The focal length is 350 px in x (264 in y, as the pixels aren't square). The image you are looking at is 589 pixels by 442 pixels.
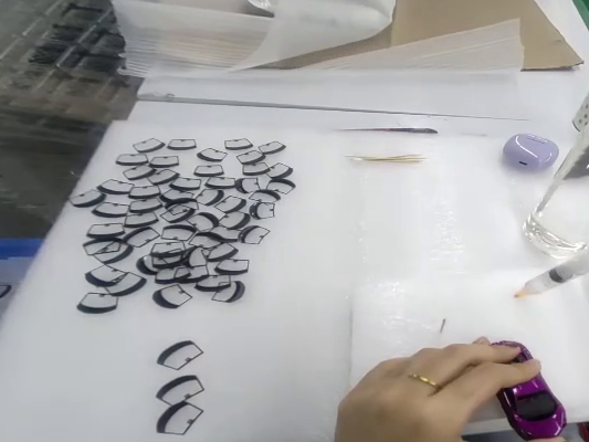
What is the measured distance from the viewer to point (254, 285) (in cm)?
29.9

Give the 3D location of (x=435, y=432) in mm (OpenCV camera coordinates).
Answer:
(49, 113, 118)

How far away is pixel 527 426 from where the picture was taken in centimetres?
13.0

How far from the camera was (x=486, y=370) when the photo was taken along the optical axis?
0.137 metres

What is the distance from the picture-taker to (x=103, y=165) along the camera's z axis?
0.425m

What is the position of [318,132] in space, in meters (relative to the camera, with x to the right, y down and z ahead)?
(0.029, -0.116, 0.422)

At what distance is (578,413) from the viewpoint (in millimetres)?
164

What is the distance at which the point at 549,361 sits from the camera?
0.648 feet

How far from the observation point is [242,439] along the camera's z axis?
0.219m

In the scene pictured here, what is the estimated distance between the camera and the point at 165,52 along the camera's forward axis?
21.24 inches

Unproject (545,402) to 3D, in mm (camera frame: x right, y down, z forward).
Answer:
(122, 125, 135)

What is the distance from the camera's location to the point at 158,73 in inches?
21.07
